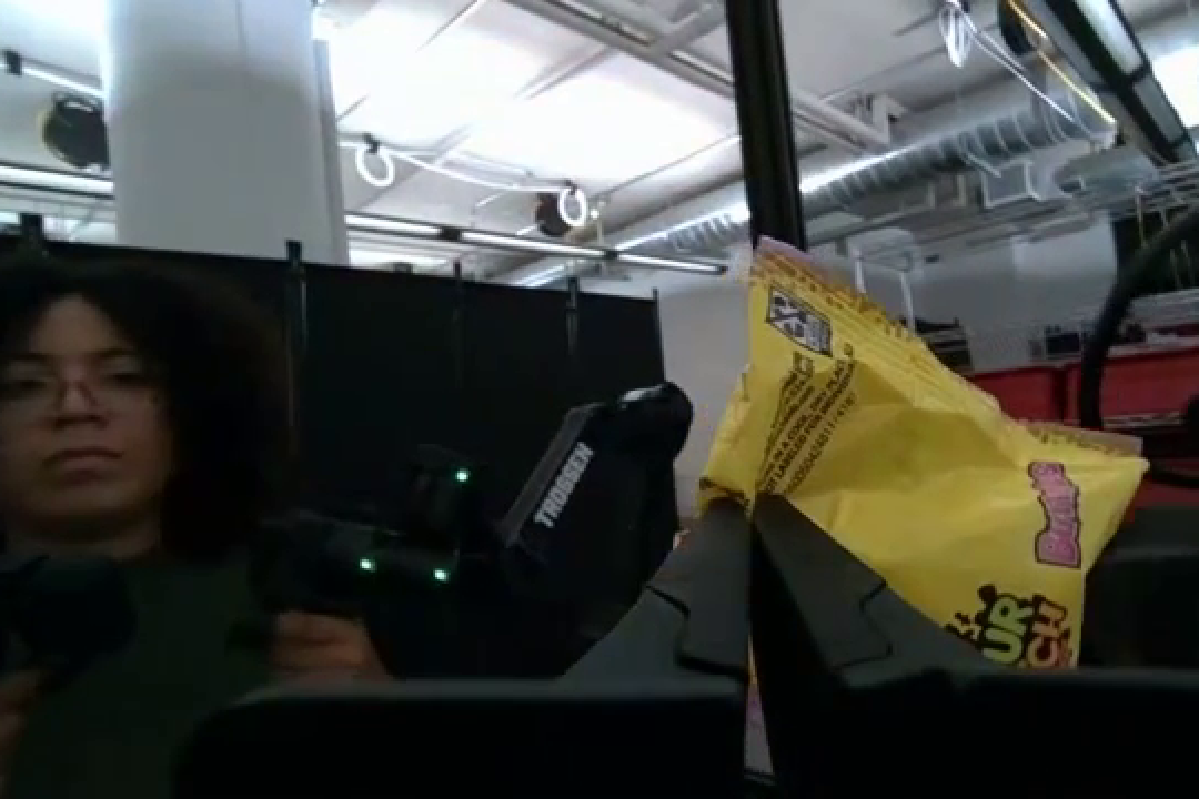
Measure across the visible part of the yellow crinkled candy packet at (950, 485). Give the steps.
True size ≈ 6.5 cm
Edges: (741, 375), (1095, 561)
Size in the image = √((1095 - 741)² + (561 - 375)²) = 400 px
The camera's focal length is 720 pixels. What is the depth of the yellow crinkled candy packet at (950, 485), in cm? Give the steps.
Distance from the camera = focal length · true size / size in the image = 720 · 6.5 / 400 = 11.7 cm
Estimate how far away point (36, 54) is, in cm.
294.7
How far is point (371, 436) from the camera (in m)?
2.005
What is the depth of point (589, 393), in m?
2.743
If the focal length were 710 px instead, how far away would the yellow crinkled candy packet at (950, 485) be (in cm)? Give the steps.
Distance from the camera = focal length · true size / size in the image = 710 · 6.5 / 400 = 11.5 cm
